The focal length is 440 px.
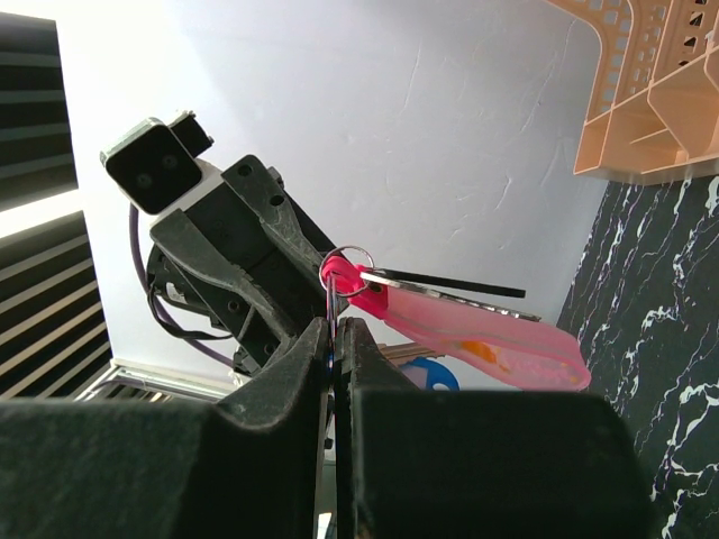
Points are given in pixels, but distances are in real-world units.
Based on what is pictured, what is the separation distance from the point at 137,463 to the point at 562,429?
0.030 m

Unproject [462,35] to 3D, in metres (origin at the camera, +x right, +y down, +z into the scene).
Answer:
(0.151, -0.354, 0.651)

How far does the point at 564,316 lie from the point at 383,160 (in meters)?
0.407

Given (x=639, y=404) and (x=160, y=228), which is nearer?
(x=160, y=228)

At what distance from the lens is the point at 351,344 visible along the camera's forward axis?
113 mm

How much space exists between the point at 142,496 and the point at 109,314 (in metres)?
1.140

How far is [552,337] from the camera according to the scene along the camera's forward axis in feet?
0.535

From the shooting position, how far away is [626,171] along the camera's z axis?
1.592 ft

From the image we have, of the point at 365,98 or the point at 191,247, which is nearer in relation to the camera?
the point at 191,247

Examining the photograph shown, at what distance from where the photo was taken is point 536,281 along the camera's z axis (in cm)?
78.7

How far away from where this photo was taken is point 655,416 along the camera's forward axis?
1.454 ft

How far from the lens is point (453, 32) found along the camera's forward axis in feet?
2.137

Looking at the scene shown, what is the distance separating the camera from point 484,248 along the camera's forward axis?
30.74 inches

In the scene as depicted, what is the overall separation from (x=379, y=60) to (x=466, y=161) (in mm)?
211

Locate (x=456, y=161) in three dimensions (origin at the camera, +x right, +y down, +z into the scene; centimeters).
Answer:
(15.9, -18.6, 72.8)

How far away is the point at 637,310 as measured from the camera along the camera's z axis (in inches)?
20.31

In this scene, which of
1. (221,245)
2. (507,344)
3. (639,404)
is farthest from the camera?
(639,404)

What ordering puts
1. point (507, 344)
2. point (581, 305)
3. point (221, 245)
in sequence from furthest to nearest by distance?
point (581, 305) → point (221, 245) → point (507, 344)

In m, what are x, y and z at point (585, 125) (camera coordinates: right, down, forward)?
(0.280, -0.184, 0.543)

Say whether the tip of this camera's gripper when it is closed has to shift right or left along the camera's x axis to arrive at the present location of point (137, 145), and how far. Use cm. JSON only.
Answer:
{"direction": "left", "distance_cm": 11.3}

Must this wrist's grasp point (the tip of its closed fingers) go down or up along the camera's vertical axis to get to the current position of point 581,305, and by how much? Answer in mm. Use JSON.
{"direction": "down", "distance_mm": 33}

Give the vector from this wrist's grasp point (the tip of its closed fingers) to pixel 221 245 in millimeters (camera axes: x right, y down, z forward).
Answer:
(-69, -33, 96)

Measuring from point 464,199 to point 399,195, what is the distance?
111mm

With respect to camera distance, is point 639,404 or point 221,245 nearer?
point 221,245

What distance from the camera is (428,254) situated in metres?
0.806

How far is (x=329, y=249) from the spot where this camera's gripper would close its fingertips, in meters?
0.100

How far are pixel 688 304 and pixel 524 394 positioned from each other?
49.7cm
